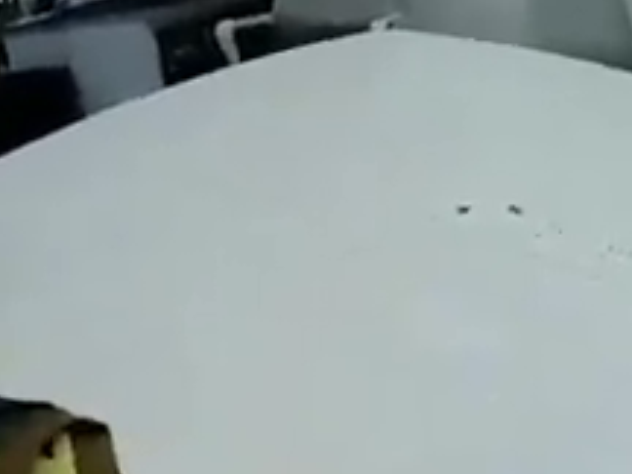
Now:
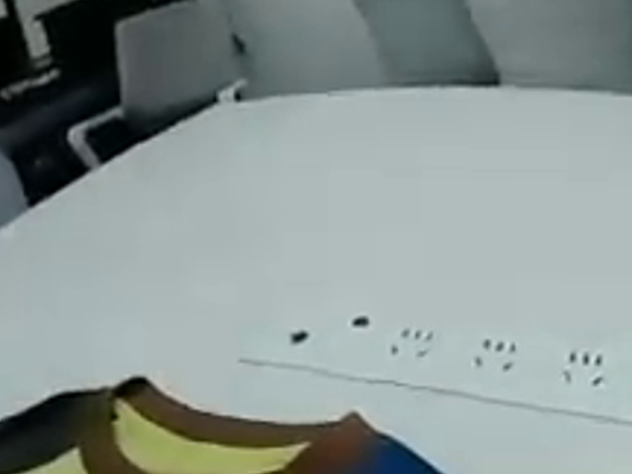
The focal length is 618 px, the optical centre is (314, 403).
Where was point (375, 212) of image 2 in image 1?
[528, 141]
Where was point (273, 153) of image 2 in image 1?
[438, 78]
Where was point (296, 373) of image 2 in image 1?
[458, 231]
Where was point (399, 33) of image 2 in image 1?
[554, 5]
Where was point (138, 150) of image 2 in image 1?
[307, 49]
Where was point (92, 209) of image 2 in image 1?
[265, 85]
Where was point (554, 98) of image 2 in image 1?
out of view
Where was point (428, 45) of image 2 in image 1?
[580, 22]
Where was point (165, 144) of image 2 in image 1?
[333, 50]
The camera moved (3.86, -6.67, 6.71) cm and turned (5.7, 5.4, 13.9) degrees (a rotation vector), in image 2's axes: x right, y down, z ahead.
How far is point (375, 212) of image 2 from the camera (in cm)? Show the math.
Match in image 1: (528, 141)
Lens distortion: too large to triangulate
Estimated depth ≈ 44.2 cm
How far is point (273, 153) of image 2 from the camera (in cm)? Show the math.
Match in image 1: (438, 78)
Lens distortion: too large to triangulate
Estimated depth ≈ 62.2 cm
